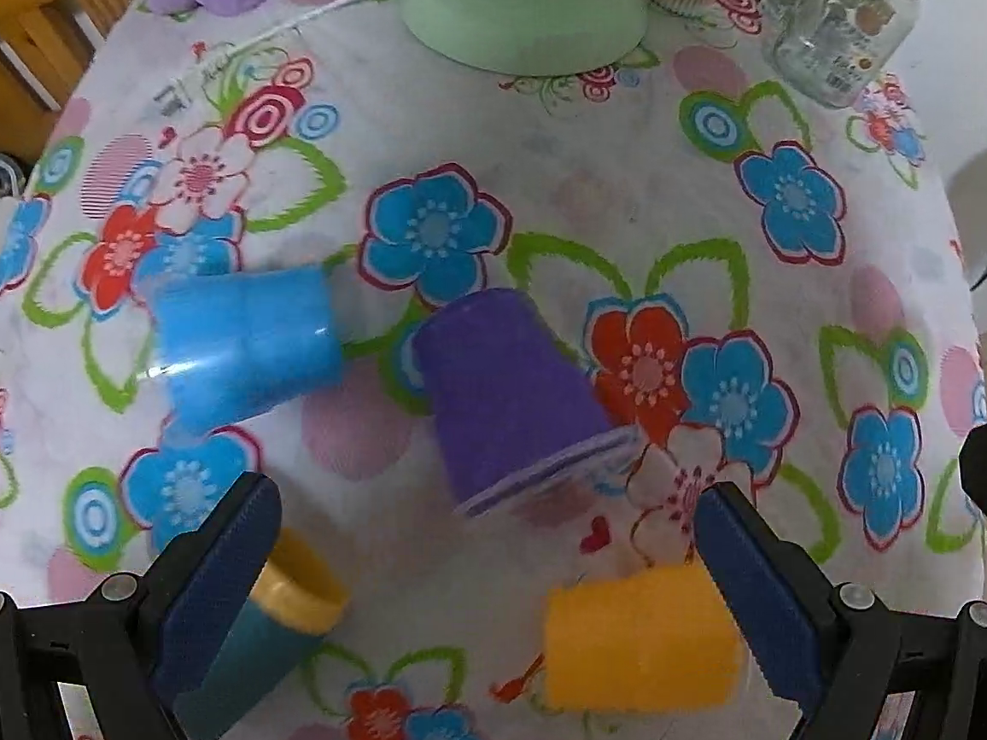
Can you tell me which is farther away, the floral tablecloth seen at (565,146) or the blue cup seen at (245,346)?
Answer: The floral tablecloth.
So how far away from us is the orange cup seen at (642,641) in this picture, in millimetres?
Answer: 156 millimetres.
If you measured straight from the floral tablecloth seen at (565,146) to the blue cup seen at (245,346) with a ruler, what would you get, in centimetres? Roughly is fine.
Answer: 20 centimetres.
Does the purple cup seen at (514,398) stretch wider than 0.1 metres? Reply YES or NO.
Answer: NO.
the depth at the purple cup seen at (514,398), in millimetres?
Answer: 177 millimetres.
